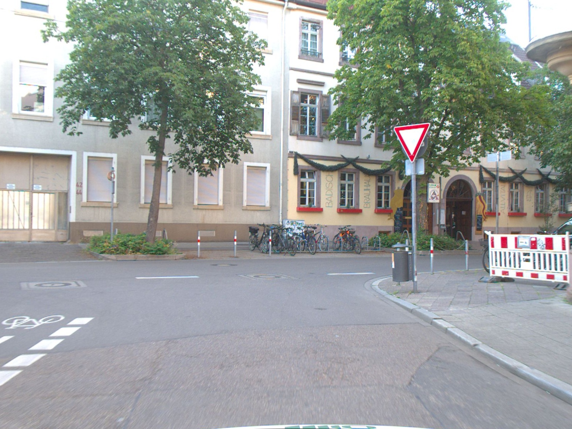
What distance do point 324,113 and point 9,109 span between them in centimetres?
1512

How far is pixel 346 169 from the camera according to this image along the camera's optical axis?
31465mm

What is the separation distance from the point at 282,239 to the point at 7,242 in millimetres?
11673

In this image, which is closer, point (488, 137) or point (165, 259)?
point (165, 259)

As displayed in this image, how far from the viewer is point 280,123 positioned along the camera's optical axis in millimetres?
29759

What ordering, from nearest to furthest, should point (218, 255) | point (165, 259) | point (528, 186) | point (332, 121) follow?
1. point (165, 259)
2. point (218, 255)
3. point (332, 121)
4. point (528, 186)

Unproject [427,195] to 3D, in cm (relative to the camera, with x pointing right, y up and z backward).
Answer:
(652, 83, -2647)

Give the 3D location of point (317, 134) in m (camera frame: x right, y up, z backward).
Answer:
(1.72, 4.10, -30.91)

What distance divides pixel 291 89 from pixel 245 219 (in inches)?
273

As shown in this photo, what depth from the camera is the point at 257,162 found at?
29.2 meters

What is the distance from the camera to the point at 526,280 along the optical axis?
44.3ft

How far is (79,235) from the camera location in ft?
83.5

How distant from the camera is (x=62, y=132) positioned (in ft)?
82.5

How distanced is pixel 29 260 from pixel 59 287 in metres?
8.38

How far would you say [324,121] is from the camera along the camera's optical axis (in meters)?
30.8

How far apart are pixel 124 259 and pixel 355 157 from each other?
15737 millimetres

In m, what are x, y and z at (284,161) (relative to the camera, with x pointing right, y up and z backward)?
(-0.10, 2.62, -29.79)

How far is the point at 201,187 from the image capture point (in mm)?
28054

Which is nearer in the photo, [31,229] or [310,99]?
[31,229]

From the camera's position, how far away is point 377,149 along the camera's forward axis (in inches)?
1275

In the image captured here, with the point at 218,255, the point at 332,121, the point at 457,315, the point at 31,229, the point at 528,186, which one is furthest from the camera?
the point at 528,186

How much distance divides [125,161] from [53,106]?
12.1 ft

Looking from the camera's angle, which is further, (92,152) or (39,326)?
(92,152)
